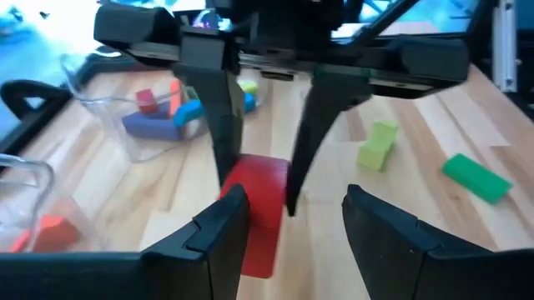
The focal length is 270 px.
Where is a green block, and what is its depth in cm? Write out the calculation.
Location: (488, 186)
Endpoints: (469, 189), (483, 167)
Size in the image = √((483 - 469)² + (189 - 167)²) = 26 px
Actual size ≈ 3.0 cm
Depth = focal length × actual size / size in the image = 270 × 3.0 / 26 = 31.2 cm
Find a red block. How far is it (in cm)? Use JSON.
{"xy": [259, 172], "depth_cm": 13.4}
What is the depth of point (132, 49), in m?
0.143
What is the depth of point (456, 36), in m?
0.493
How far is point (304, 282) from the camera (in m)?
0.242
